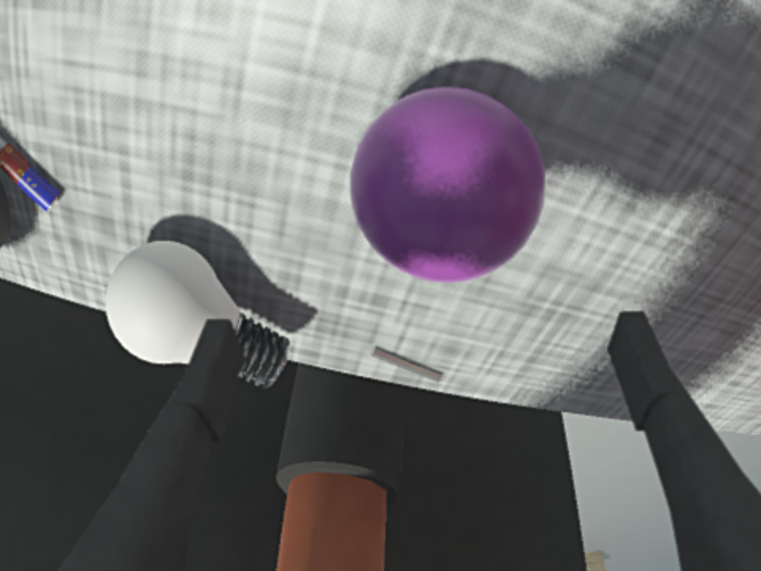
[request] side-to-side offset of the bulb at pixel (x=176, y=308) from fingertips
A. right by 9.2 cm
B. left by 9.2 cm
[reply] B.
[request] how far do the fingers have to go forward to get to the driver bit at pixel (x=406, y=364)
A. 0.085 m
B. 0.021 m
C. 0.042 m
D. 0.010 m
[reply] A.
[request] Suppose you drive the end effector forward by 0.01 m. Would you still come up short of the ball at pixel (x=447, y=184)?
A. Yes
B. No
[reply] A.
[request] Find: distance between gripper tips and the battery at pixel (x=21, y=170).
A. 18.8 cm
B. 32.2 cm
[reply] A.
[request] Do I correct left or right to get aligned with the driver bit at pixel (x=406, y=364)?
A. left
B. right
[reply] A.
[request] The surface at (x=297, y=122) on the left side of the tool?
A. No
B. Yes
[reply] B.
